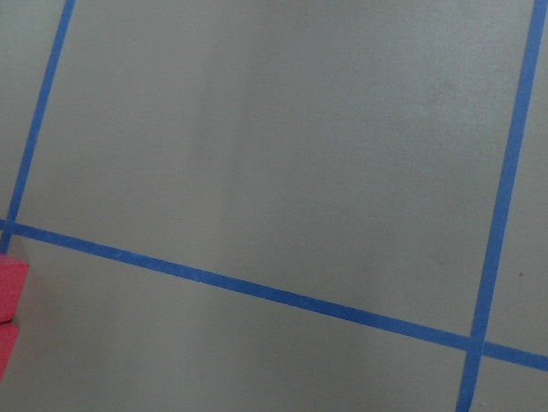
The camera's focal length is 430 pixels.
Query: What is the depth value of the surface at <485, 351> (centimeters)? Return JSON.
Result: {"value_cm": 30.7}
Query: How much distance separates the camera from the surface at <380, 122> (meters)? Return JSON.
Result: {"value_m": 0.336}
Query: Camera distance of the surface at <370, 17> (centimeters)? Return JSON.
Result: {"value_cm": 34.6}
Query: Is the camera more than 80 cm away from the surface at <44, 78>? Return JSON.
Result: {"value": false}
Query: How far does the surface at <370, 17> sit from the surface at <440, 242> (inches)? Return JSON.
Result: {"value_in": 7.4}
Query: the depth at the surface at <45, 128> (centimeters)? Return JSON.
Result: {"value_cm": 38.3}
